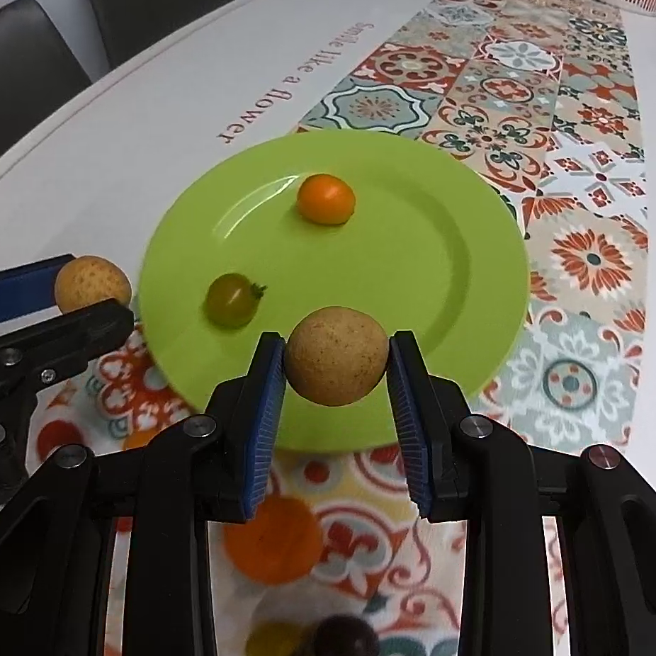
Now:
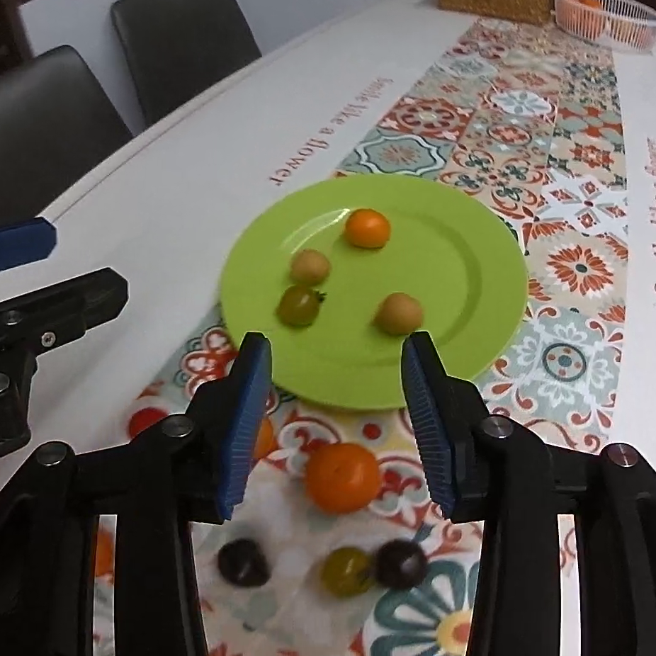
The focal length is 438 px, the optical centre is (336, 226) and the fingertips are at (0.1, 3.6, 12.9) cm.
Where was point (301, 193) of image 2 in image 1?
[249, 152]
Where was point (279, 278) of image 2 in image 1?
[210, 263]
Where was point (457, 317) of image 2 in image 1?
[436, 319]
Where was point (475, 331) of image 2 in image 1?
[460, 342]
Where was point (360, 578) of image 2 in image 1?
out of view
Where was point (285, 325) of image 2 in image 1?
[212, 325]
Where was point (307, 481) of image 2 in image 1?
[227, 543]
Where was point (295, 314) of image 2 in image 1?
[225, 312]
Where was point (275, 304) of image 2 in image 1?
[201, 297]
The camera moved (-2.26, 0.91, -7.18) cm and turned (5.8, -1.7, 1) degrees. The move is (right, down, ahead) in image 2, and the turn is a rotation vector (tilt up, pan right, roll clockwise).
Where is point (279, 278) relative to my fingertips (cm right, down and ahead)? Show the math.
Same point in image 1: (210, 263)
Lens distortion: small
Without the rotation = (210, 263) rotated by (-5.8, 1.7, -1) degrees = (223, 310)
Shift in x = 223 - 279 = -56 px
Pixels from centre = 223 - 336 = -113 px
Depth = (focal length · move right - pixels from centre · move ahead) / shift = (438 · (-2.26) - (-113) · (-7.18)) / (-56) = (-989.88 - 811.34) / (-56) = -1801.22 / (-56) = 32.2 cm
Right of the camera ≈ -4.3 cm
Down from the camera ≈ 3.9 cm
From the fingertips = (right, down, depth) - fingertips = (-4.3, 3.9, 32.2) - (0.1, 3.6, 12.9) = (-4.4, 0.3, 19.3) cm
Between the fingers? no
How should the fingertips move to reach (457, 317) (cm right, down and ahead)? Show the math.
Same point in image 1: (436, 319)
Lens distortion: small
Without the rotation = (436, 319) rotated by (-5.8, 1.7, -1) degrees = (455, 365)
Shift in y = 365 - 317 = 48 px
Pixels from centre = 365 - 226 = 139 px
Depth = (focal length · move down - pixels from centre · move ahead) / shift = (438 · 0.91 - 139 · (-7.18)) / 48 = (398.58 - (-998.02)) / 48 = 1396.6 / 48 = 29.1 cm
Right of the camera ≈ 8.4 cm
Down from the camera ≈ 6.3 cm
From the fingertips = (right, down, depth) - fingertips = (8.4, 6.3, 29.1) - (0.1, 3.6, 12.9) = (8.3, 2.7, 16.2) cm
Between the fingers? no
